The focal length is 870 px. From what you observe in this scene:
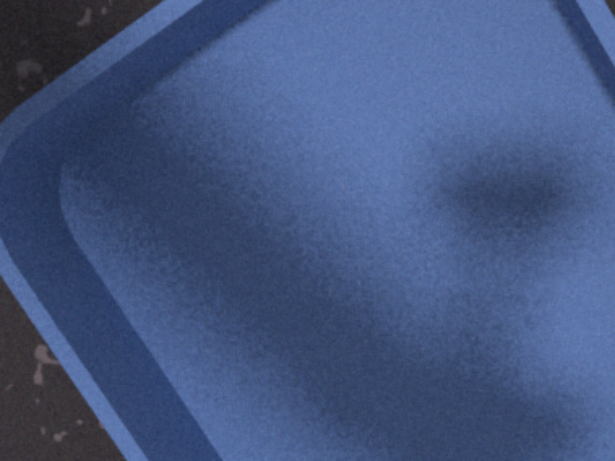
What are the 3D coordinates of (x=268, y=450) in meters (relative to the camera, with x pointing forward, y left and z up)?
(0.314, 0.014, -0.080)

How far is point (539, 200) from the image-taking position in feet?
0.92

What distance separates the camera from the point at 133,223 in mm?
313

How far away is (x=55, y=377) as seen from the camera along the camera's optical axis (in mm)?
332

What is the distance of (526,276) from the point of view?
28.5cm

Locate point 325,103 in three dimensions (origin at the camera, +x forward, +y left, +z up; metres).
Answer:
(0.292, -0.006, 0.042)

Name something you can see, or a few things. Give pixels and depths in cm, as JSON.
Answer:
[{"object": "tray", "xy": [438, 296], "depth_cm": 29.3}]

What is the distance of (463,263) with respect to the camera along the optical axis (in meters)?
0.29

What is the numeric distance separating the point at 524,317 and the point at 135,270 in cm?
13.7

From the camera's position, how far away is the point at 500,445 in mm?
295

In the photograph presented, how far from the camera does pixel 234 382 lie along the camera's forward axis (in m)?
0.31

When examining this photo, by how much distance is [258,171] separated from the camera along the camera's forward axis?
0.985 feet
